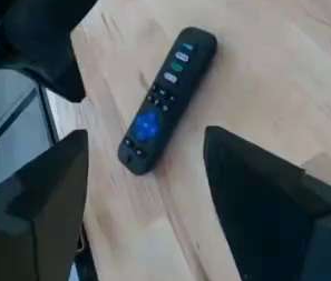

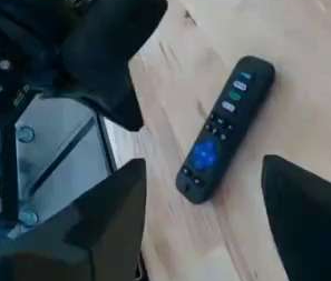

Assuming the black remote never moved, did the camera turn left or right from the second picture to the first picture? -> right
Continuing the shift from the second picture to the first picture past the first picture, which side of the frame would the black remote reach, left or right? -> left
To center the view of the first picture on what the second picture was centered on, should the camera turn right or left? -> left
